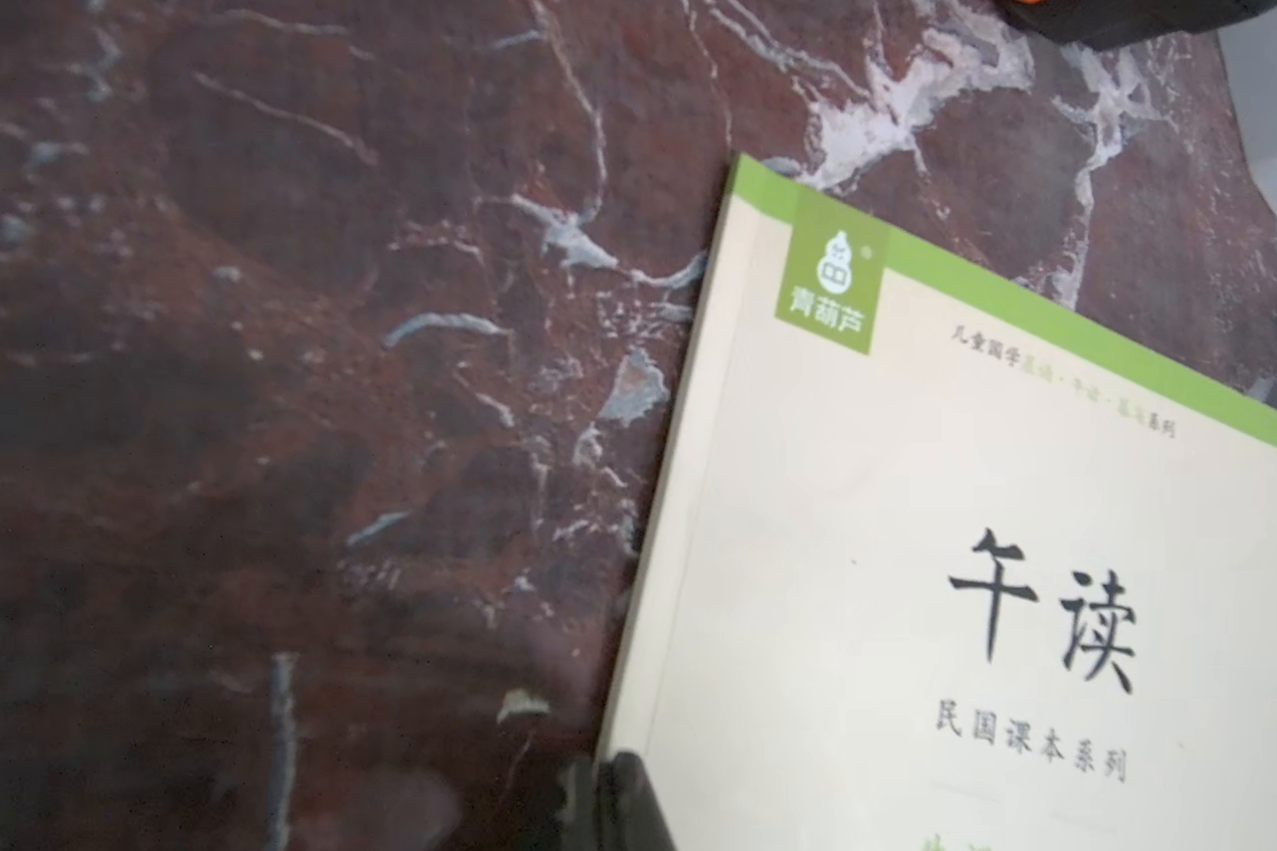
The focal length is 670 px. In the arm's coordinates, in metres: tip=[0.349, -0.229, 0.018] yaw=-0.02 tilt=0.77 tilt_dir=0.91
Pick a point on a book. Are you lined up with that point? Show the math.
Book: at (972, 708)
Spot straight below the gripper: (589, 778)
Error right in the picture ≈ 0.078 m
Error up in the picture ≈ 0.001 m
Picture right, in the arm's axes = (cos(yaw), sin(yaw)) = (cos(-0.02), sin(-0.02)) = (1.000, -0.020)
Picture up, in the arm's axes = (-sin(yaw), cos(yaw)) = (0.020, 1.000)
Move = error right × picture right + error up × picture up = 0.078 × (1.000, -0.020) + 0.001 × (0.020, 1.000) = (0.078, -0.001) m
Target = tip + move = (0.349, -0.229) + (0.078, -0.001) = (0.427, -0.230) m
Distance to move = √(0.078² + (-0.001)²) = 0.078 m
Lined up (within 0.02 m)? 0.078 ≥ 0.02, so no
